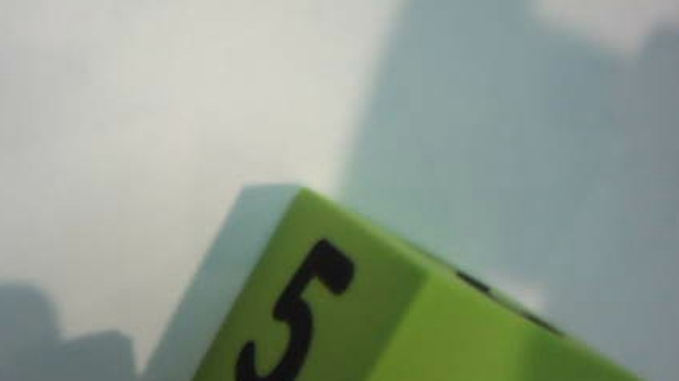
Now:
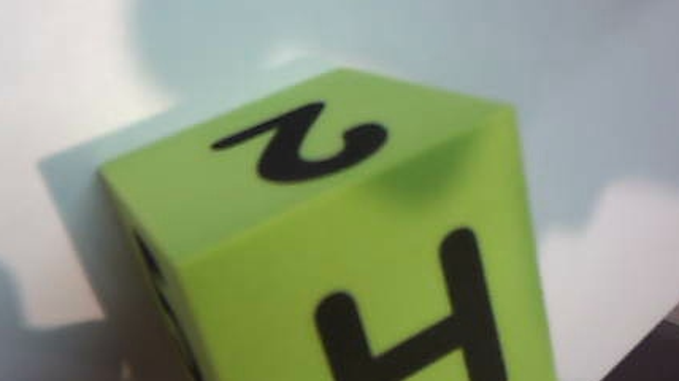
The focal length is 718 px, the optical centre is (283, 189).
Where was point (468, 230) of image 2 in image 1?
moved
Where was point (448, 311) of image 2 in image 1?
moved
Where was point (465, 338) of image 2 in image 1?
moved
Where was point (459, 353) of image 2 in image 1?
moved
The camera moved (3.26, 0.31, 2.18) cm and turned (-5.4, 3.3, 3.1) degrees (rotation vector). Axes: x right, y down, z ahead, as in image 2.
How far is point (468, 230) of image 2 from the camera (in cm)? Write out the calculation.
Same point in image 1: it moved, so can't triangulate
Depth by eye ≈ 9.6 cm
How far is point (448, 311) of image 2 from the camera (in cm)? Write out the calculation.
Same point in image 1: it moved, so can't triangulate
Depth by eye ≈ 9.8 cm
